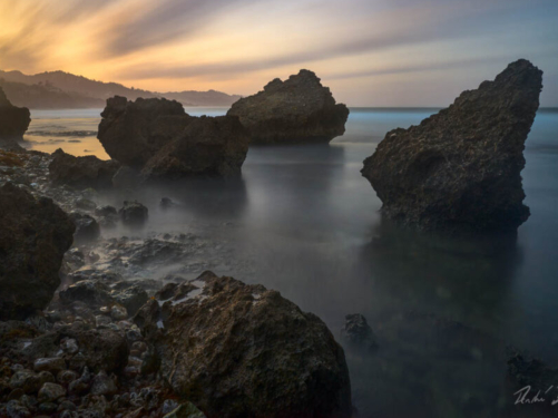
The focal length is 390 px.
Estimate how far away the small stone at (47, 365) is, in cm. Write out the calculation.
Edge pixels: (33, 365), (66, 365)
Real size ≈ 26.4 cm
Size in pixels = 66 - 33 = 33 px
Depth = focal length · real size / size in pixels = 390 · 26.4 / 33 = 312.0 cm
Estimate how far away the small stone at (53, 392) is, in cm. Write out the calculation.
Edge pixels: (38, 392), (65, 392)
Real size ≈ 20.3 cm
Size in pixels = 65 - 38 = 27 px
Depth = focal length · real size / size in pixels = 390 · 20.3 / 27 = 293.2 cm
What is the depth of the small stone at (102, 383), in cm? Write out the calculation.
Edge pixels: (91, 387), (117, 387)
Real size ≈ 20.2 cm
Size in pixels = 117 - 91 = 26 px
Depth = focal length · real size / size in pixels = 390 · 20.2 / 26 = 303.0 cm
